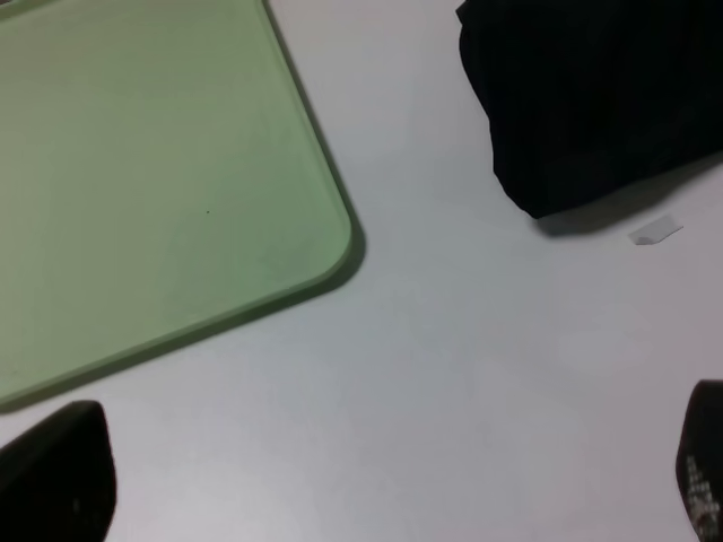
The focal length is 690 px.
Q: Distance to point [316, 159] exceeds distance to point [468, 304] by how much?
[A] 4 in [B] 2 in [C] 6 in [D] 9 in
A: [B]
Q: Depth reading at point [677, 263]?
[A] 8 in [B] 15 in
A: [B]
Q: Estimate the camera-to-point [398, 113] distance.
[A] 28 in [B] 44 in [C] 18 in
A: [C]
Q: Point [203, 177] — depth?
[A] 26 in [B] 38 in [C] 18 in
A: [C]
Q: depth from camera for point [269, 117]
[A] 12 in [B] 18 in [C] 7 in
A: [B]
